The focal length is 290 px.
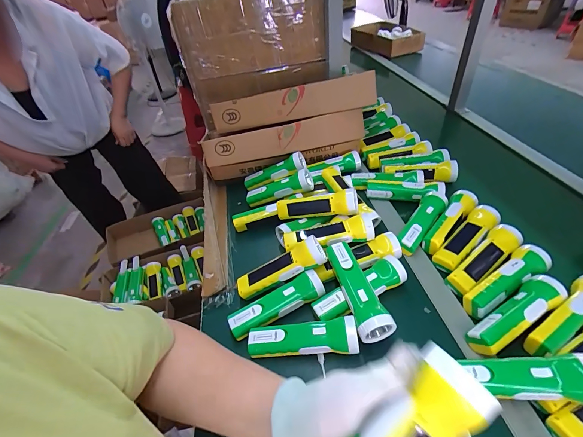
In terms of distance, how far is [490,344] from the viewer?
39.9cm

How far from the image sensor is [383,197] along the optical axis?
0.694m

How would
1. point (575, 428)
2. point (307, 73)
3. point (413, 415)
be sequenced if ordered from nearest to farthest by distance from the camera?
point (413, 415) → point (575, 428) → point (307, 73)

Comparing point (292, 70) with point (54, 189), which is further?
point (54, 189)

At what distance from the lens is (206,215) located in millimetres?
672

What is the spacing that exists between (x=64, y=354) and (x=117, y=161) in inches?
51.16

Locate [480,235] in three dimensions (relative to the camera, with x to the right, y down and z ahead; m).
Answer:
(0.358, 0.032, 0.554)

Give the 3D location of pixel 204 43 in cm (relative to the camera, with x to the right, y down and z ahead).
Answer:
(-24.5, -49.1, 82.1)

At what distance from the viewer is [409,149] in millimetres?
793

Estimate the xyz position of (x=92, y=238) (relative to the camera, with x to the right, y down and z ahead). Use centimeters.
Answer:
(-134.1, 13.8, 197.6)

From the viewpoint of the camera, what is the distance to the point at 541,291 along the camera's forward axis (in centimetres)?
44.6

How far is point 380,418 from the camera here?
21.3 cm

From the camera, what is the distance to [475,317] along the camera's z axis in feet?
1.507

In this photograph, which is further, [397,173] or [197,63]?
[197,63]

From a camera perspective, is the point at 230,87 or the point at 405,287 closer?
the point at 405,287

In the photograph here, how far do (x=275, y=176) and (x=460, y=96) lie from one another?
29.88 inches

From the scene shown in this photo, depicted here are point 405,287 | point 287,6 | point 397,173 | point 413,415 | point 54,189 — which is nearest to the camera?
point 413,415

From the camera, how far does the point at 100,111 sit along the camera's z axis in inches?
42.35

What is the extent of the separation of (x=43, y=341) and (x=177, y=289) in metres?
0.861

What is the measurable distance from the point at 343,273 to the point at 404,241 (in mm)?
156

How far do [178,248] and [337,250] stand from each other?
835mm

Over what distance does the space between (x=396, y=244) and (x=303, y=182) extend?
0.814ft

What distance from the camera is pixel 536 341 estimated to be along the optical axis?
16.01 inches
